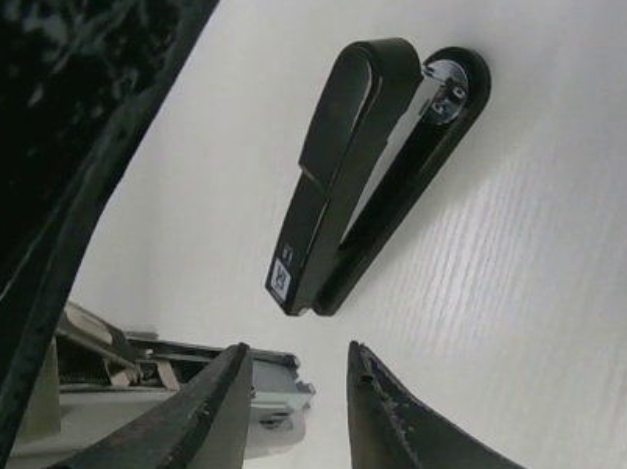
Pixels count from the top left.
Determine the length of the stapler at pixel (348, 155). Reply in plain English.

Roughly 139 mm at its longest.

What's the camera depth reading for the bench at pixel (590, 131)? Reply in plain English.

It's 239 mm away.

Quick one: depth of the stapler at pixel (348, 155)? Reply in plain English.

Its depth is about 248 mm.

